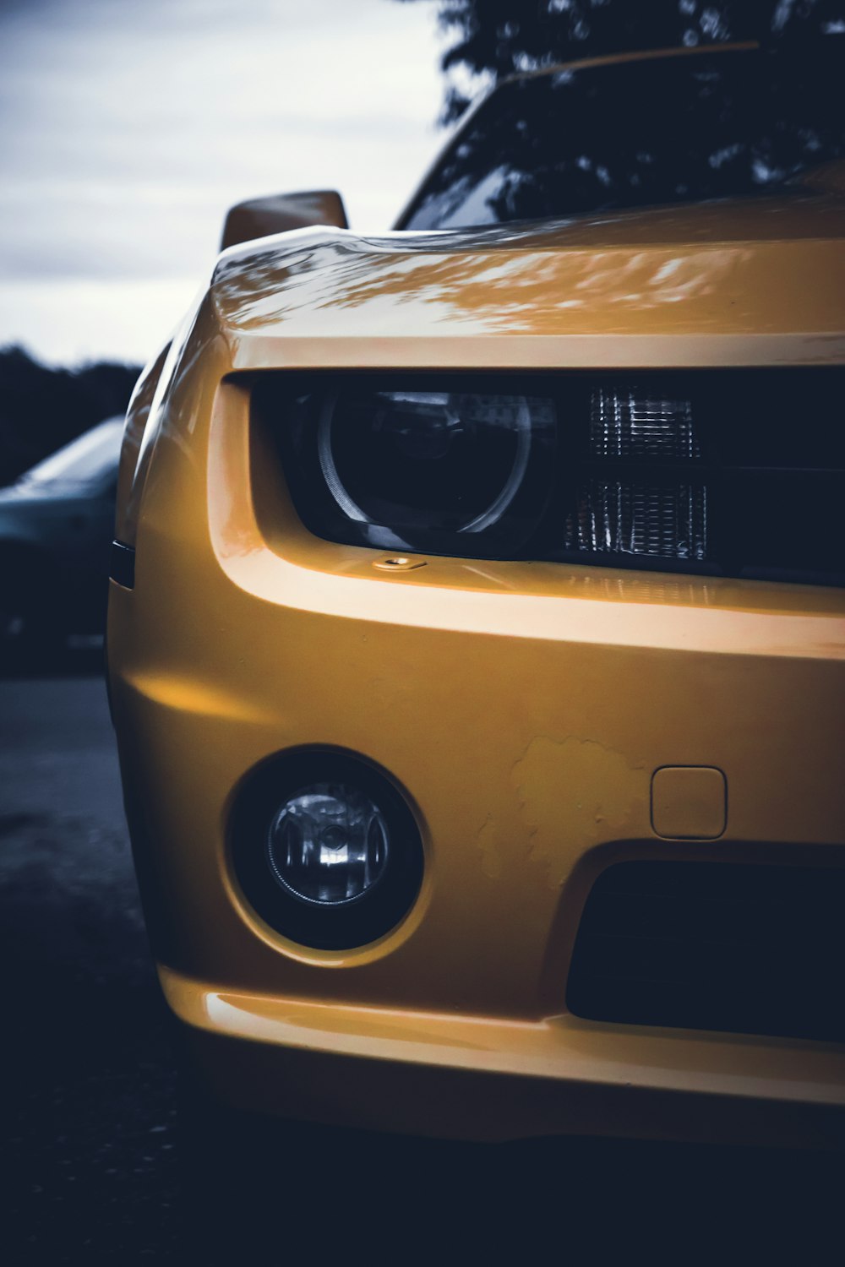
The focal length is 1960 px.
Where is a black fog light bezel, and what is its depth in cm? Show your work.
Location: (306, 911)
Opposite edges: (263, 764), (382, 937)
Size in the image = √((382 − 263)² + (937 − 764)²) = 210 px
True size ≈ 19.0 cm
Distance from the camera = focal length × true size / size in the image = 1960 × 19.0 / 210 = 177.3 cm
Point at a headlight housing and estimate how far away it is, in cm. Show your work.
Location: (422, 468)
Opposite edges: (286, 458), (551, 475)
Size in the image = √((551 − 286)² + (475 − 458)²) = 266 px
True size ≈ 25.3 cm
Distance from the camera = focal length × true size / size in the image = 1960 × 25.3 / 266 = 186.4 cm
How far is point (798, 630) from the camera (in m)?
1.712
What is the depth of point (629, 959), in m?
1.769
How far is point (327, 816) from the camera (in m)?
1.782
